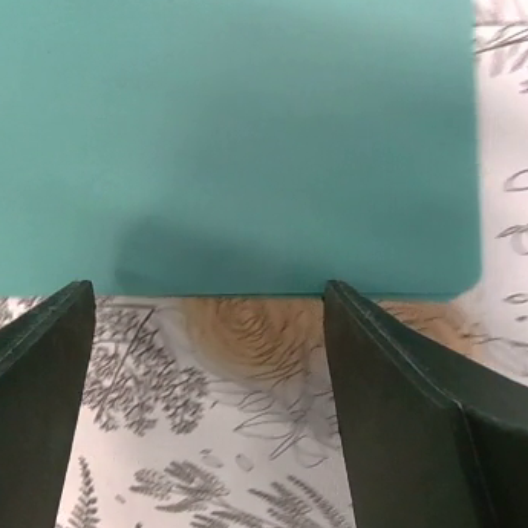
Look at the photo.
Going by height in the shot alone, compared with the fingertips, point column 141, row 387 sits lower.
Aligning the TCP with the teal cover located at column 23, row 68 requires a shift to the left.
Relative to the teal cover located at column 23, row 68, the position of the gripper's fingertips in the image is lower.
